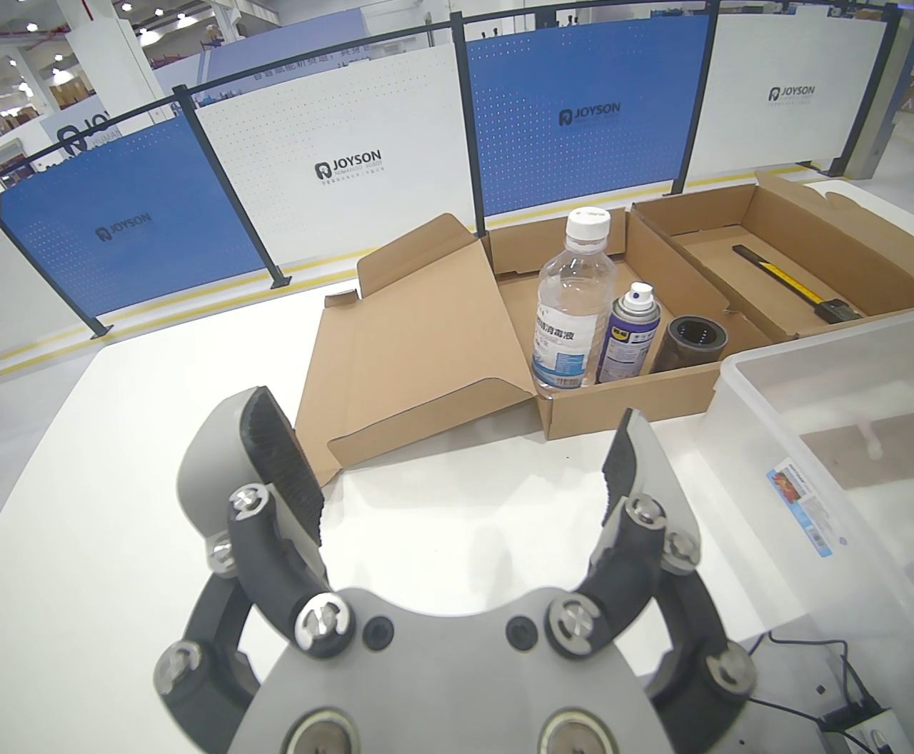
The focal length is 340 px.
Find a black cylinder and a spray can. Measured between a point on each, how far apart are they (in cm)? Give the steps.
Black cylinder: at (693, 341), depth ≈ 31.8 cm
Spray can: at (636, 313), depth ≈ 29.4 cm
Difference across the image ≈ 7.2 cm
Depth difference = 31.8 − 29.4 = 2.4 cm
Straight-line distance = √(difference across the image² + depth difference²) = √(7.2² + 2.4²) = 7.6 cm
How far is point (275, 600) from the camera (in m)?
0.067
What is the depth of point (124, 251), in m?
2.136
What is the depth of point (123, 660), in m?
0.257
